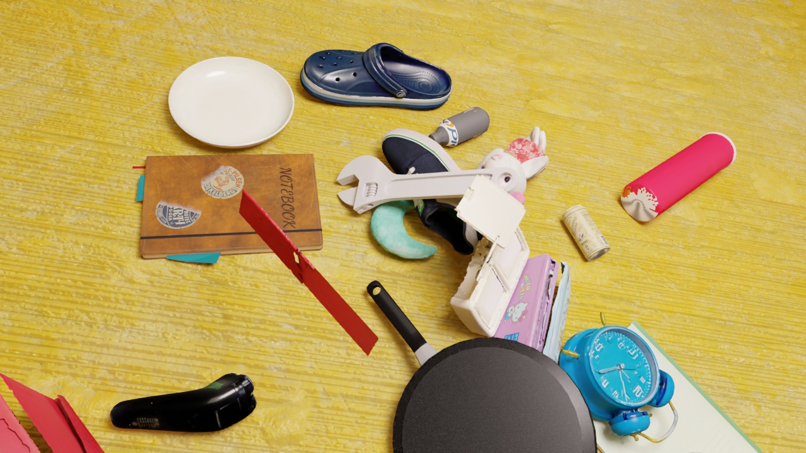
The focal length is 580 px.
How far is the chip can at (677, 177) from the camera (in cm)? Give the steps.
Edge pixels: (625, 211), (732, 140)
Actual span parallel to the image plane ≈ 21.0 cm
Apparent span = √((732 - 625)² + (211 - 140)²) = 128 px
Depth = focal length · actual span / apparent span = 580 · 21.0 / 128 = 95.2 cm
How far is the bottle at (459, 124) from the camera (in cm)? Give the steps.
Edge pixels: (431, 138), (488, 114)
Actual span parallel to the image plane ≈ 10.0 cm
Apparent span = √((488 - 431)² + (138 - 114)²) = 62 px
Depth = focal length · actual span / apparent span = 580 · 10.0 / 62 = 93.5 cm
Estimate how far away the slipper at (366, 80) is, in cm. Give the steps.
Edge pixels: (300, 71), (451, 81)
Actual span parallel to the image plane ≈ 24.7 cm
Apparent span = √((451 - 300)² + (81 - 71)²) = 151 px
Depth = focal length · actual span / apparent span = 580 · 24.7 / 151 = 94.9 cm
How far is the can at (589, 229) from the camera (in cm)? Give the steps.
Edge pixels: (569, 208), (600, 256)
Actual span parallel to the image plane ≈ 8.7 cm
Apparent span = √((600 - 569)² + (256 - 208)²) = 57 px
Depth = focal length · actual span / apparent span = 580 · 8.7 / 57 = 88.5 cm
